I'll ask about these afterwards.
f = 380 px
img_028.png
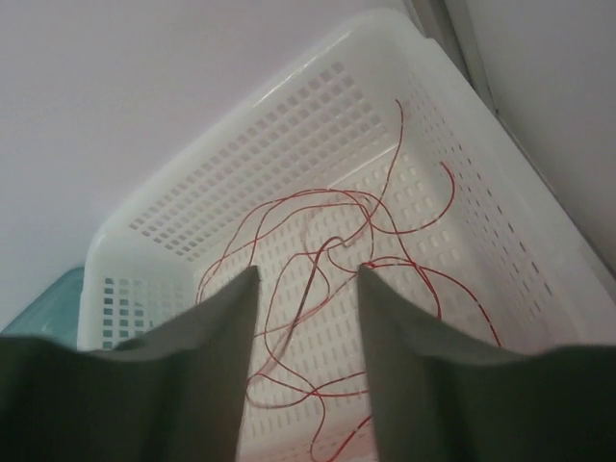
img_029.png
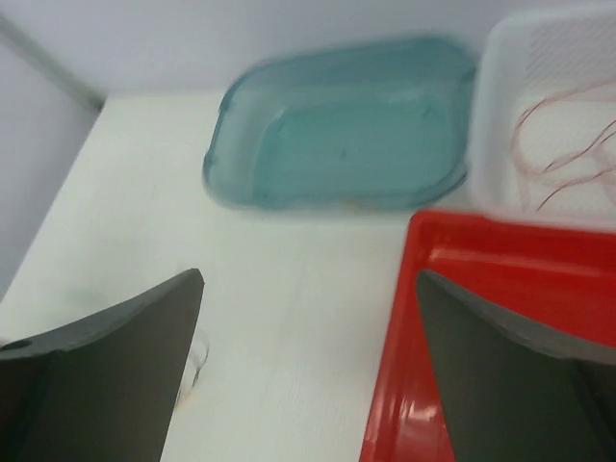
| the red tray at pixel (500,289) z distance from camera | 16.5 in. |
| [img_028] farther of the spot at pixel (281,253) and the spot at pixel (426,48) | The spot at pixel (281,253). |
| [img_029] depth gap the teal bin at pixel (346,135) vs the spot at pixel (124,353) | 19.6 in. |
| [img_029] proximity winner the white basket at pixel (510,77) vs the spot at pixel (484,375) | The spot at pixel (484,375). |
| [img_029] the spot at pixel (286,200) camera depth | 19.1 in. |
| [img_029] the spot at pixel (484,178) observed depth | 15.0 in. |
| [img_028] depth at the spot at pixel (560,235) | 6.1 in. |
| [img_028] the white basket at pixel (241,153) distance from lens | 12.8 in. |
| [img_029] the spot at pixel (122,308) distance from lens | 3.9 in. |
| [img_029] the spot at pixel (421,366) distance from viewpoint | 16.4 in. |
